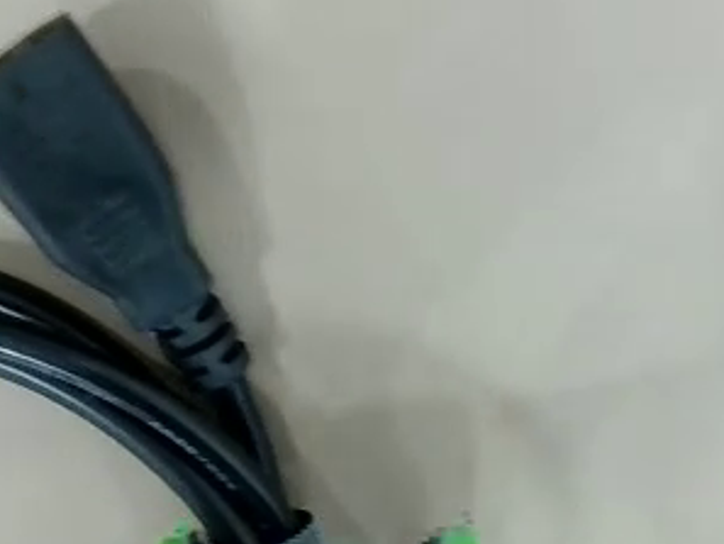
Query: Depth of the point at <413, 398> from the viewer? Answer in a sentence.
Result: The point at <413, 398> sits about 0.149 m away.
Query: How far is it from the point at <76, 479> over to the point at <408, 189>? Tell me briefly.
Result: 0.077 m or so.
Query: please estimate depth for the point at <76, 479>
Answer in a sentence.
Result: Its depth is about 0.149 m.
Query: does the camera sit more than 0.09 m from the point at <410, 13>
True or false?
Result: True
